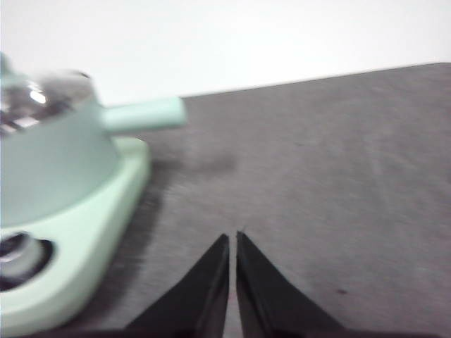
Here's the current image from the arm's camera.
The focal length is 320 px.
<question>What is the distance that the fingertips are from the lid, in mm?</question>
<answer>257 mm</answer>
